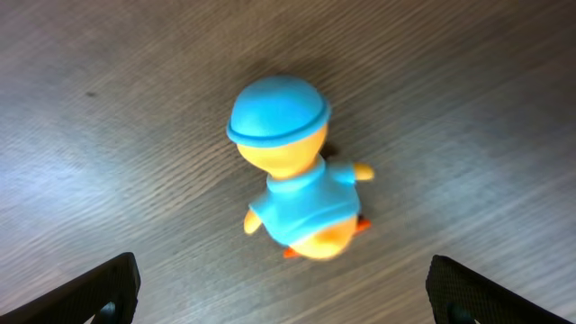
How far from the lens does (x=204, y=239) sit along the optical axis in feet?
0.67

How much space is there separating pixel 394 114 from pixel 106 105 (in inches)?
7.11

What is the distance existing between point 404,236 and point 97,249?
21.8 cm

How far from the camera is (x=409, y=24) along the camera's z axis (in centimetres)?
17.3

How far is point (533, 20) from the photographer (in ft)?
0.57

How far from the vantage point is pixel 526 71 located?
182 mm

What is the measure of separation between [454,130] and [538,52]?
0.07 m

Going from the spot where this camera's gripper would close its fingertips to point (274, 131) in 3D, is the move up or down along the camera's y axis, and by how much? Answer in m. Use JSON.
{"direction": "up", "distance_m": 0.049}

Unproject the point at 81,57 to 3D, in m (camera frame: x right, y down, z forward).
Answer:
(-0.121, -0.062, 0.172)

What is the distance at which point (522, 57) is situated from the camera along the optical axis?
0.589 feet

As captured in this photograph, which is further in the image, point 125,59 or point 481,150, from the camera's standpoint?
point 481,150

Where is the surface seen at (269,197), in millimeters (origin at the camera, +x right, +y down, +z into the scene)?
(-9, 21, 164)

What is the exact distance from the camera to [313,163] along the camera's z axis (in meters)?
0.16

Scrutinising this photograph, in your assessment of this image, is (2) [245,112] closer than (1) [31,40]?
Yes

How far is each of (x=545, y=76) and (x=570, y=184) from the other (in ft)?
0.27

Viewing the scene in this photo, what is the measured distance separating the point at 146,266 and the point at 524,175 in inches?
10.77

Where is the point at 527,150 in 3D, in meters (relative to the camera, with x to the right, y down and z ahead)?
(0.164, -0.007, 0.195)

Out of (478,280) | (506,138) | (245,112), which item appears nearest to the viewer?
(478,280)

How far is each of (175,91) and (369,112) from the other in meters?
0.12

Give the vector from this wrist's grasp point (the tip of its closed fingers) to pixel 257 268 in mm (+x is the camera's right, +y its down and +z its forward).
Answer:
(-20, 44, 118)

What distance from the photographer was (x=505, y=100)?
186mm

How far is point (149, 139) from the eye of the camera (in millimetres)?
185

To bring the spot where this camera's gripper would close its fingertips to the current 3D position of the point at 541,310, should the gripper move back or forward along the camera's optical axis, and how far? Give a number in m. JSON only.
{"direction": "back", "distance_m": 0.033}

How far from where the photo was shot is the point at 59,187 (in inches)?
7.54

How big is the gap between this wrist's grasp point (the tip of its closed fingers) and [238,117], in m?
0.08

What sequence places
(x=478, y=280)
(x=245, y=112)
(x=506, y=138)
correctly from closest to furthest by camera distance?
(x=478, y=280) → (x=245, y=112) → (x=506, y=138)

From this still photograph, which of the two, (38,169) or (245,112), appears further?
(38,169)
